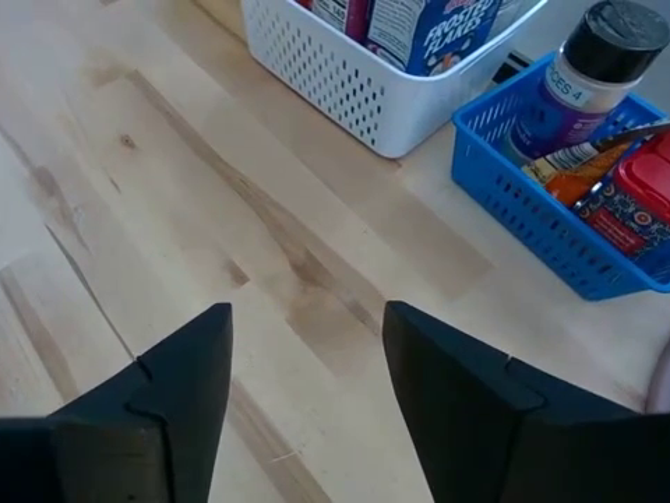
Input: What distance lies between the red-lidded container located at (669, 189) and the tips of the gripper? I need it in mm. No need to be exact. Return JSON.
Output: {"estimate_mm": 227}
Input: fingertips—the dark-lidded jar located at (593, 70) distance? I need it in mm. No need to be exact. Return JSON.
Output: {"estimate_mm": 247}
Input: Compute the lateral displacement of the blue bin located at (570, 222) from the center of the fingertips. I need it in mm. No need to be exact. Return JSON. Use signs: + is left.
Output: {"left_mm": -154}
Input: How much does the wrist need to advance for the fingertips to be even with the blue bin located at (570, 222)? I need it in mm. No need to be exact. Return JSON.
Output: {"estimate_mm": 147}
